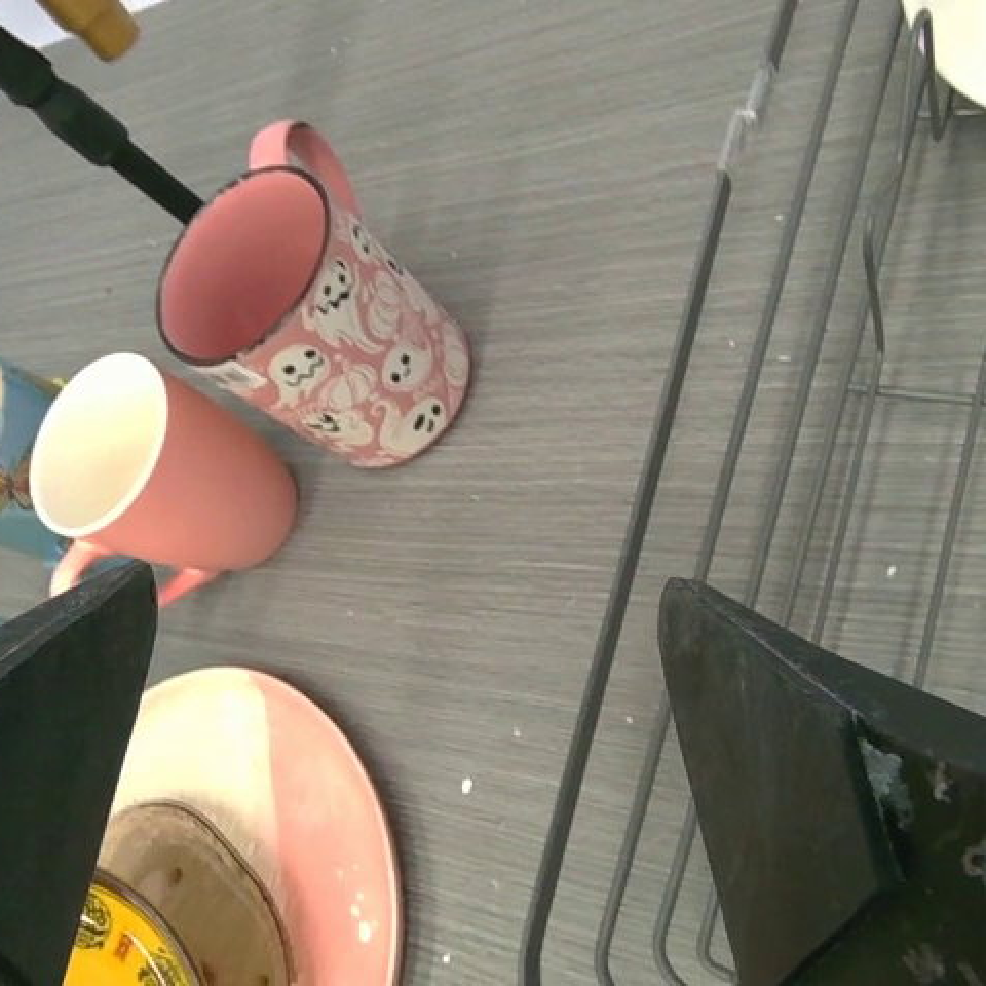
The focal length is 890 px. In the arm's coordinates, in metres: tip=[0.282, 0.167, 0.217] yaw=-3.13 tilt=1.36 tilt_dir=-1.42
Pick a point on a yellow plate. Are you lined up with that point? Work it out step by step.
Yellow plate: pixel (126, 943)
Spot straight below the gripper: (715, 758)
Error right in the image: about -0.215 m
Error up in the image: about -0.062 m
Image right, in the arm's axes = (cos(yaw), sin(yaw)) = (cos(-3.13), sin(-3.13)) = (-1.000, -0.012)
Image up, in the arm's axes = (-sin(yaw), cos(yaw)) = (0.012, -1.000)
Move = error right * image right + error up * image up = -0.215 * (-1.000, -0.012) + (-0.062) * (0.012, -1.000) = (0.214, 0.065) m
Target = tip + move = (0.282, 0.167) + (0.214, 0.065) = (0.496, 0.232) m
Distance to move = sqrt(0.214^2 + 0.065^2) = 0.224 m
Lined up (within 0.02 m)? 0.224 >= 0.02, so no
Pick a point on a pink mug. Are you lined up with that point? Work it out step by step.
Pink mug: pixel (300, 319)
Spot straight below the gripper: (715, 758)
Error right in the image: about -0.095 m
Error up in the image: about 0.143 m
Image right, in the arm's axes = (cos(yaw), sin(yaw)) = (cos(-3.13), sin(-3.13)) = (-1.000, -0.012)
Image up, in the arm's axes = (-sin(yaw), cos(yaw)) = (0.012, -1.000)
Move = error right * image right + error up * image up = -0.095 * (-1.000, -0.012) + 0.143 * (0.012, -1.000) = (0.097, -0.142) m
Target = tip + move = (0.282, 0.167) + (0.097, -0.142) = (0.379, 0.025) m
Distance to move = sqrt(0.097^2 + (-0.142)^2) = 0.172 m
Lined up (within 0.02 m)? 0.172 >= 0.02, so no
